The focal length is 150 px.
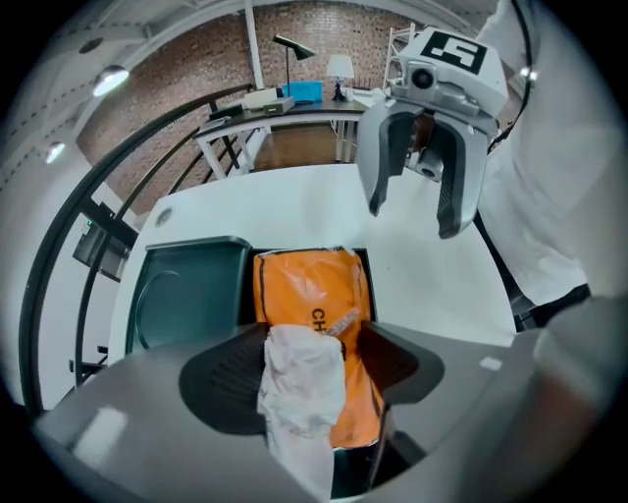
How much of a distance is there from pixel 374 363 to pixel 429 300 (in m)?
0.161

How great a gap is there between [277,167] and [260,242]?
5.829 ft

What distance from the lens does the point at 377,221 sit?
235 millimetres

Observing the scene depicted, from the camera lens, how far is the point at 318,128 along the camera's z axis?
2323 mm

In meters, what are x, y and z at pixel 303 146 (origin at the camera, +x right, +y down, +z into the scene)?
(-0.138, -1.528, 1.904)

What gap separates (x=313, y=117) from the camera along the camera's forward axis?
2.340ft

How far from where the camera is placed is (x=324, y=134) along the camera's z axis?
7.045 ft

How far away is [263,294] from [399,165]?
0.170m

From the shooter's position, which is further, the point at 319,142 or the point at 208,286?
the point at 319,142

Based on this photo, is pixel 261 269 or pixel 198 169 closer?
pixel 261 269

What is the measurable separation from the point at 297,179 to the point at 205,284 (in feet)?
0.881

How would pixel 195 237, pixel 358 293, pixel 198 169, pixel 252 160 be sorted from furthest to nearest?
pixel 252 160, pixel 198 169, pixel 195 237, pixel 358 293

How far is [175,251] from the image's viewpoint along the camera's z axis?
0.130 meters

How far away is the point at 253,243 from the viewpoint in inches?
8.80

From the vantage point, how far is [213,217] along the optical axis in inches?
10.18

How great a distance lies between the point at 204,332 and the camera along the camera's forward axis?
0.100 meters

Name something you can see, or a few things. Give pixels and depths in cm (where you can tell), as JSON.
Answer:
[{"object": "orange tissue pack", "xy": [303, 285], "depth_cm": 9.6}, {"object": "crumpled white tissue", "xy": [299, 383]}]

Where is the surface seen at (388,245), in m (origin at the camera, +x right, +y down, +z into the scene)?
(0.115, -0.009, 0.212)
